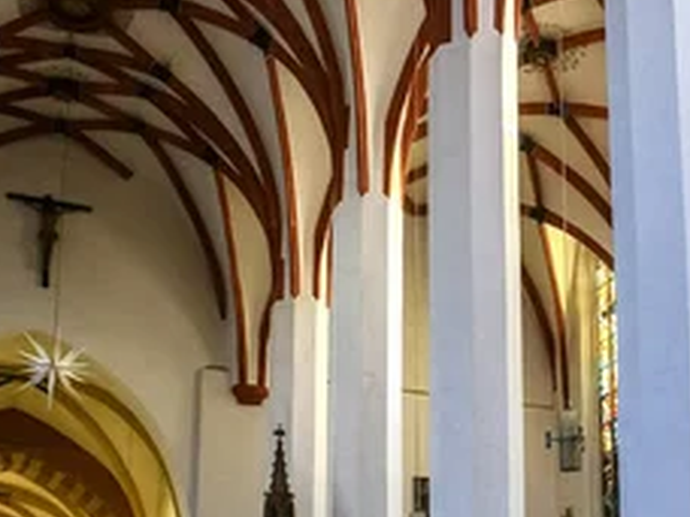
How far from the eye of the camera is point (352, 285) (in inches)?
809

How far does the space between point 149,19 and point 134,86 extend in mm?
1923

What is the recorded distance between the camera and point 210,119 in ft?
87.3

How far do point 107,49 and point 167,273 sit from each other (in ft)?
17.8

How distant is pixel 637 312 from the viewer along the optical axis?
10.8m

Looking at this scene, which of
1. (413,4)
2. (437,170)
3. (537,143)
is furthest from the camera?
(537,143)

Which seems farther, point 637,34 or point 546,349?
point 546,349

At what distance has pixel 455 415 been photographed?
1550cm

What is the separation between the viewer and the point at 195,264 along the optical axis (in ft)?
102

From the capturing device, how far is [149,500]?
35.7 metres

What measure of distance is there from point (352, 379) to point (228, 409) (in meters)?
10.5

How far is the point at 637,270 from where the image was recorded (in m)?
10.9

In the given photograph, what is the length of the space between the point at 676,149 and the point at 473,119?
210 inches

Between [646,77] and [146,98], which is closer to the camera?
[646,77]

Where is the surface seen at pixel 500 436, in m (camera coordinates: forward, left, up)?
(15.07, -1.44, -1.66)

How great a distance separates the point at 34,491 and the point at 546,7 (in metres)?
24.8

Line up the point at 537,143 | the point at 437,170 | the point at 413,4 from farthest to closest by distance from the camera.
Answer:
the point at 537,143 > the point at 413,4 > the point at 437,170

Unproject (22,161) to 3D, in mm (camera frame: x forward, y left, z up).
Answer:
(30344, 5704, 1710)

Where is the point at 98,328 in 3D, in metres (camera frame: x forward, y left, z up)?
(30.23, 4.40, -1.27)

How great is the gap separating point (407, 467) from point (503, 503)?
14425 mm

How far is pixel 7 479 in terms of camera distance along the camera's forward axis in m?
40.9

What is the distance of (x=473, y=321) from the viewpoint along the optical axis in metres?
15.4
